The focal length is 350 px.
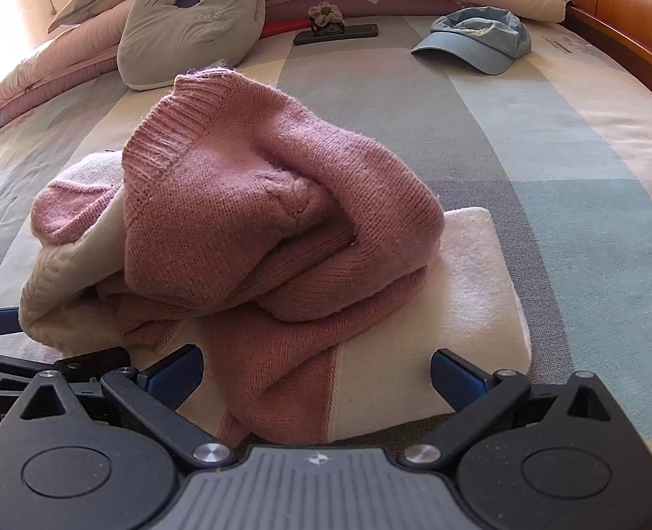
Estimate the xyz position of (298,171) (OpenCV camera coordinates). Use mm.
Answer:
(-11, -38, 140)

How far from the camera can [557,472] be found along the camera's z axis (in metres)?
0.04

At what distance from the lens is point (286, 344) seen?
156 mm

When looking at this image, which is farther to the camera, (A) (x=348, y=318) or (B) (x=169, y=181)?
(A) (x=348, y=318)

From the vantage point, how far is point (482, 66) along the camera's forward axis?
1.399 ft

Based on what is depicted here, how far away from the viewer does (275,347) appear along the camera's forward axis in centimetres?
15.7

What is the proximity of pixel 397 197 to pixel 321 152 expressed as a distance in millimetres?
34

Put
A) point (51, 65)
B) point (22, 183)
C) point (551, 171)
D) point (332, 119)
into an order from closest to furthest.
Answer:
point (551, 171) < point (332, 119) < point (22, 183) < point (51, 65)

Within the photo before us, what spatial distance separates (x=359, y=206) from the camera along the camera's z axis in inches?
4.95

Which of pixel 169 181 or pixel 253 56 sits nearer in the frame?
pixel 169 181

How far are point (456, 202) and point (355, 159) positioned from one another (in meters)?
0.17

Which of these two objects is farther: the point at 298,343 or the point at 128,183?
the point at 298,343

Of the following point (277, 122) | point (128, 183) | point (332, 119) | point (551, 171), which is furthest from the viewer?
point (332, 119)

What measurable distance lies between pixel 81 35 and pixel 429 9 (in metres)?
0.91

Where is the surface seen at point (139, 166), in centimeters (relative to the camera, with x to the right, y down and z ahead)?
(-7.1, -3.8, 11.9)

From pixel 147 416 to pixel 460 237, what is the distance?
16.8 cm

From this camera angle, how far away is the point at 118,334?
179 mm

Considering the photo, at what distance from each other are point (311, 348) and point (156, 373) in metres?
0.07

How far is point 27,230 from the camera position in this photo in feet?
1.16

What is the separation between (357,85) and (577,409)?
1.484ft

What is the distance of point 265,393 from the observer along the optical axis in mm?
155

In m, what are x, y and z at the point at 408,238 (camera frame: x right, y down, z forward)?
(0.031, -0.010, 0.129)

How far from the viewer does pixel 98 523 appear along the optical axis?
0.03 meters
